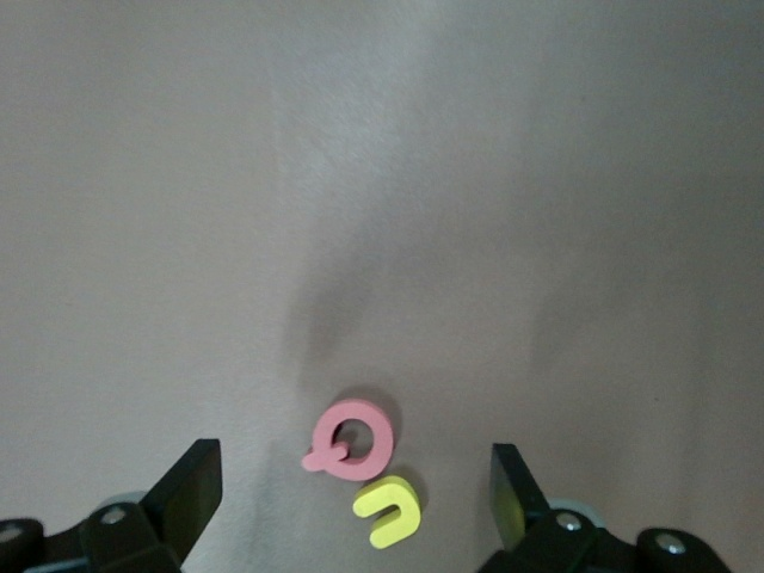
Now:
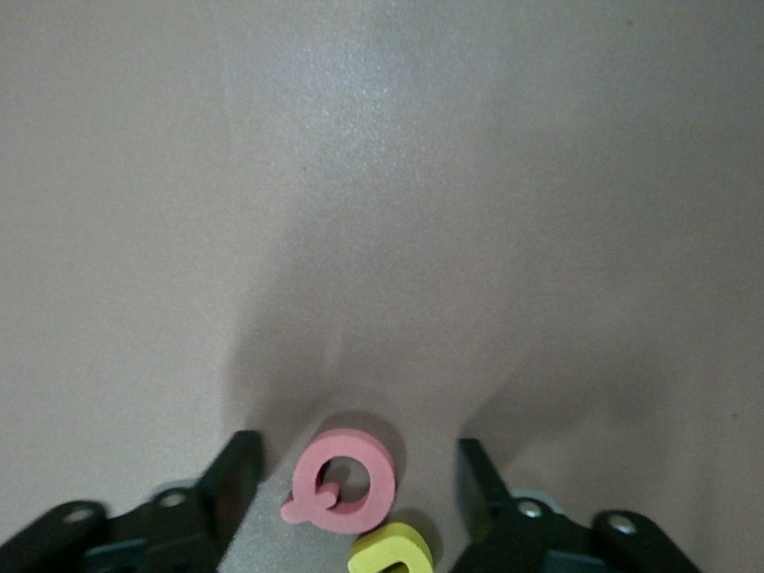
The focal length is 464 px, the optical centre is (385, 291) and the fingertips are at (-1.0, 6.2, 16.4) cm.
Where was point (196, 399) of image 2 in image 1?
[237, 373]
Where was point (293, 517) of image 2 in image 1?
[312, 466]
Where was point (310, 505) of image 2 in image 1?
[326, 457]
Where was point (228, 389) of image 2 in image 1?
[264, 364]
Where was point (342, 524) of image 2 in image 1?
[350, 473]
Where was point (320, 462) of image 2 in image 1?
[336, 422]
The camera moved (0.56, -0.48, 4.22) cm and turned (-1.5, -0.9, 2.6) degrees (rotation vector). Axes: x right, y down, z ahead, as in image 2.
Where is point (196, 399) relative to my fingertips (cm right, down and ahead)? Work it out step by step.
In image 1: (237, 373)
Lens distortion: small
Without the rotation = (237, 373) rotated by (1.5, 0.9, -2.6) degrees = (249, 367)
Parallax in x = 249 - 196 = 53 px
Pixels from centre = 249 - 385 = -136 px
Depth = (focal length · move right - pixels from centre · move ahead) / parallax = (464 · 0.56 - (-136) · 4.22) / 53 = (259.84 - (-573.92)) / 53 = 833.76 / 53 = 15.7 cm
Right of the camera = (x - centre x) · depth / focal length = (196 - 385) · 15.7 / 464 = -6.4 cm
Down from the camera = (y - centre y) · depth / focal length = (399 - 291) · 15.7 / 464 = 3.7 cm
From the fingertips = (right, down, depth) - fingertips = (-6.4, 3.7, 15.7) - (-1.0, 6.2, 16.4) = (-5.4, -2.5, -0.7) cm
Between the fingers? no
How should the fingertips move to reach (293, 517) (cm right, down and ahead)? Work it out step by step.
In image 1: (312, 466)
Lens distortion: small
Without the rotation = (312, 466) rotated by (1.5, 0.9, -2.6) degrees = (328, 455)
Parallax in y = 455 - 517 = -62 px
Pixels from centre = 455 - 291 = 164 px
Depth = (focal length · move down - pixels from centre · move ahead) / parallax = (464 · (-0.48) - 164 · 4.22) / (-62) = (-222.72 - 692.08) / (-62) = -914.8 / (-62) = 14.8 cm
Right of the camera = (x - centre x) · depth / focal length = (293 - 385) · 14.8 / 464 = -2.9 cm
Down from the camera = (y - centre y) · depth / focal length = (517 - 291) · 14.8 / 464 = 7.2 cm
From the fingertips = (right, down, depth) - fingertips = (-2.9, 7.2, 14.8) - (-1.0, 6.2, 16.4) = (-1.9, 1.0, -1.6) cm
Between the fingers? yes
